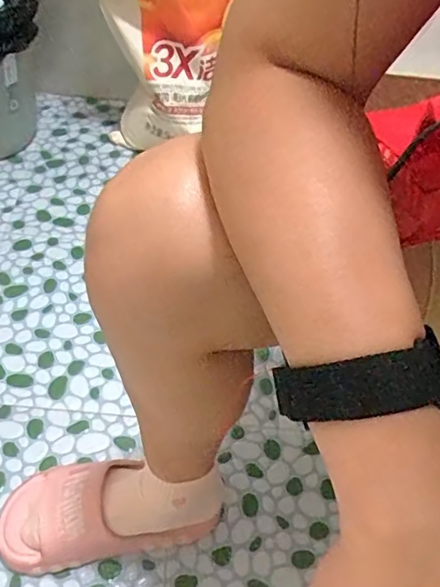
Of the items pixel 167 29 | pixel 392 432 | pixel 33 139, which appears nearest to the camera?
pixel 392 432

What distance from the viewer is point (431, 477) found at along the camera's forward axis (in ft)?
0.643

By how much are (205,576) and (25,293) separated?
46.3cm

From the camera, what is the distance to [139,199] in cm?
26.2

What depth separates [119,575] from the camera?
1.866ft

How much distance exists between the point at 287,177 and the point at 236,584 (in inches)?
19.91

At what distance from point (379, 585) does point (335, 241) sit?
5.03 inches

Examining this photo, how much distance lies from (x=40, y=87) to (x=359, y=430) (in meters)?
0.926

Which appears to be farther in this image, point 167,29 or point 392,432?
point 167,29

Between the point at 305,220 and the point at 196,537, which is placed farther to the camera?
the point at 196,537

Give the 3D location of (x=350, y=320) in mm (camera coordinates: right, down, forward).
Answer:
(49, 10, 209)

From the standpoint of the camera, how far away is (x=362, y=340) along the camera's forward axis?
0.208 m

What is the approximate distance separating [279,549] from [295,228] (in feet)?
1.645

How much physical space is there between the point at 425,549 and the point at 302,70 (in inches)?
7.44

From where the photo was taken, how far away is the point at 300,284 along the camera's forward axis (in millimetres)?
213

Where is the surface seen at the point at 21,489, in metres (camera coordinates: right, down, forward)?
(-0.226, 0.222, 0.592)

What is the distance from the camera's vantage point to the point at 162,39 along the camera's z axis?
2.940 ft

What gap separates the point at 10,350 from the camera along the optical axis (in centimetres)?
72.2

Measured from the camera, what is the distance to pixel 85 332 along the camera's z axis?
0.758 meters

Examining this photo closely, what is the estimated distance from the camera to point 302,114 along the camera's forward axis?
0.225m

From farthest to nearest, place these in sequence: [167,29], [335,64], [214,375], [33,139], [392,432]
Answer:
1. [33,139]
2. [167,29]
3. [214,375]
4. [335,64]
5. [392,432]

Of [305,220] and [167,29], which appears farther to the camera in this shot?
[167,29]

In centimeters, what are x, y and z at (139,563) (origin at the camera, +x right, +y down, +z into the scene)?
(-8.8, 29.4, 57.6)
